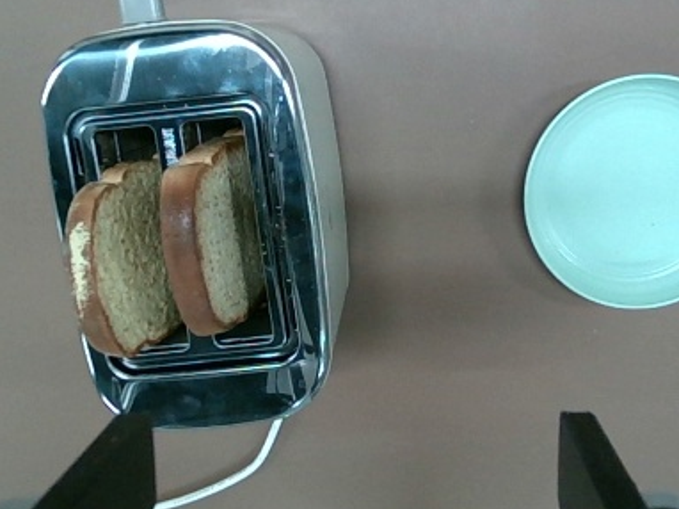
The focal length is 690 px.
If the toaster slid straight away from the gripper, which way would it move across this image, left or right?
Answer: left
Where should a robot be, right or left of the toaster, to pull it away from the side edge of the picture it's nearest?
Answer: right
